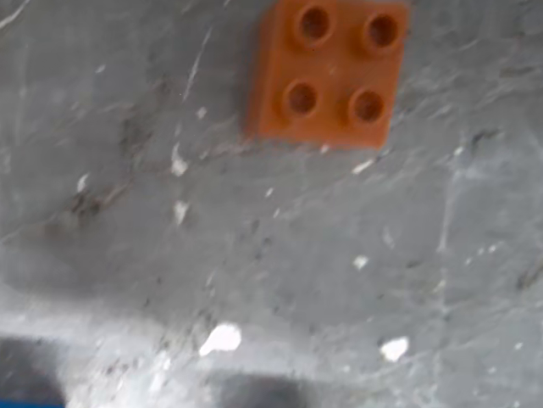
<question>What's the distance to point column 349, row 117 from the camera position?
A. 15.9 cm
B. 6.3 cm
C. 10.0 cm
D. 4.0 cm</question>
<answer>A</answer>
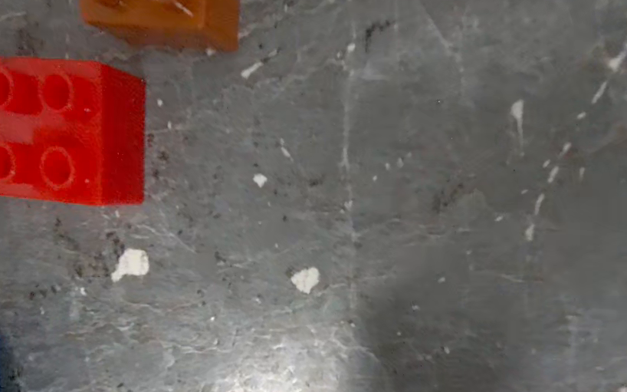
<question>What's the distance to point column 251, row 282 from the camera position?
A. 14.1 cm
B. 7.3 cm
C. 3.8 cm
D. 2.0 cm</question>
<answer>A</answer>
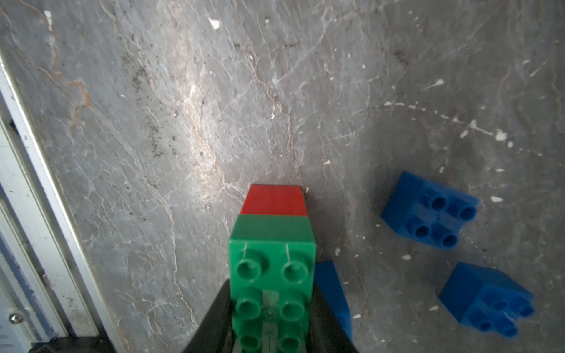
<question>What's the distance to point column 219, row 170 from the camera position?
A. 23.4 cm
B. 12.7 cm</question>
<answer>B</answer>
